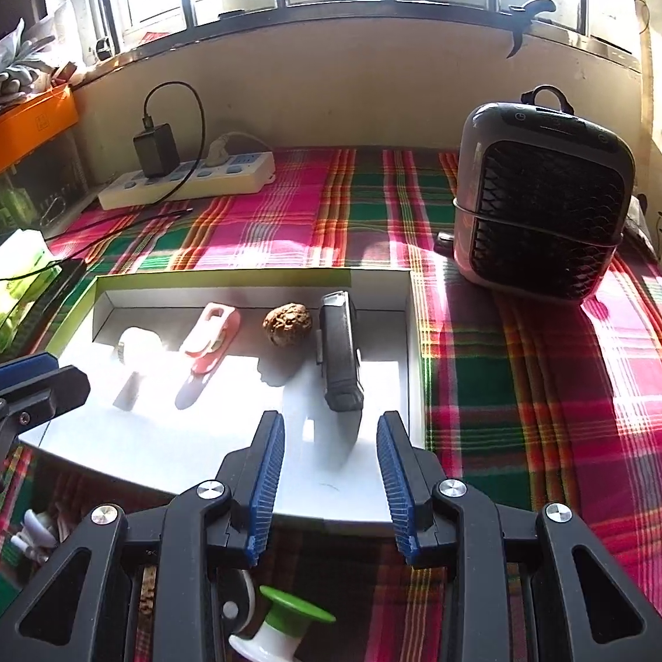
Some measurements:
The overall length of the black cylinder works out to 2.7 inches.
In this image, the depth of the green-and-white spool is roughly 3.9 inches.
